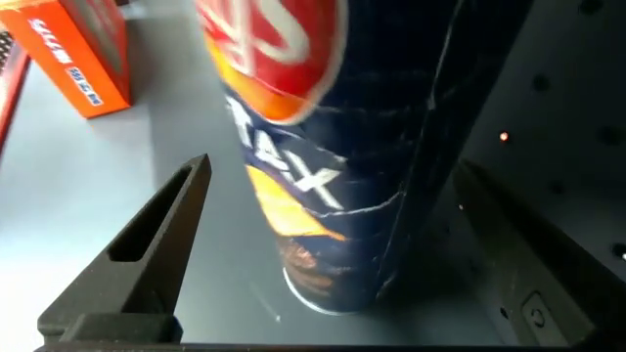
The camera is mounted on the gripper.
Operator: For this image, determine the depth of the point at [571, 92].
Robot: 85 mm
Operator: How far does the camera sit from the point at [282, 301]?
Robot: 195 mm
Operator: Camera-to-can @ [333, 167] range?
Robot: 79 mm
